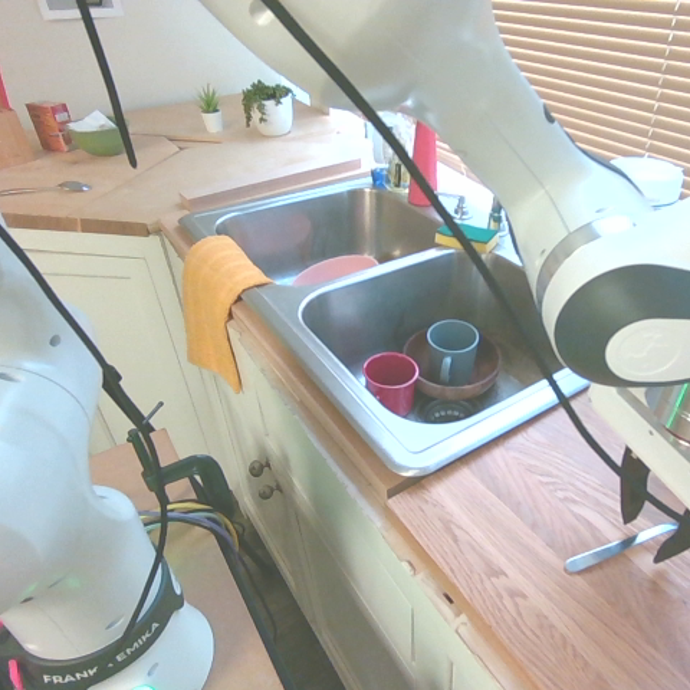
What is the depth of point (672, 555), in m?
0.480
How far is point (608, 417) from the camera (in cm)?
49.8
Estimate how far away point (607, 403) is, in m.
0.495
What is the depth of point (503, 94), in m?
0.335
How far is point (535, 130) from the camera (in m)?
0.355
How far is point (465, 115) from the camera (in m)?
0.339
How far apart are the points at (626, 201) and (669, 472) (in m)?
0.221
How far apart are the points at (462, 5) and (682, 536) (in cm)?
42.4
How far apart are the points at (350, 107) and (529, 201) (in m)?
0.172
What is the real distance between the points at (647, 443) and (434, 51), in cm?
35.2
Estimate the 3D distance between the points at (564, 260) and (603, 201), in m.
0.053
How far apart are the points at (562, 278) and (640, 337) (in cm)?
5.3
